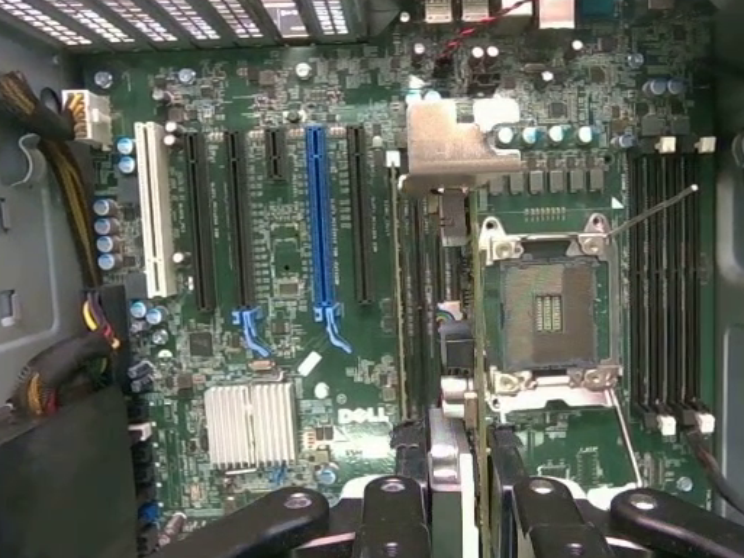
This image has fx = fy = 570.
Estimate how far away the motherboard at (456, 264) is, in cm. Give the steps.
Actual size: about 30.8 cm
Opposite edges: (121, 282), (710, 252)
Size in pixels = sqrt((710 - 121)^2 + (282 - 252)^2) = 590 px
Distance from the camera = focal length * actual size / size in pixels = 570 * 30.8 / 590 = 29.8 cm
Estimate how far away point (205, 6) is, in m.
0.23
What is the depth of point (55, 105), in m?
0.27
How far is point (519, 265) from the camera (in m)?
0.30
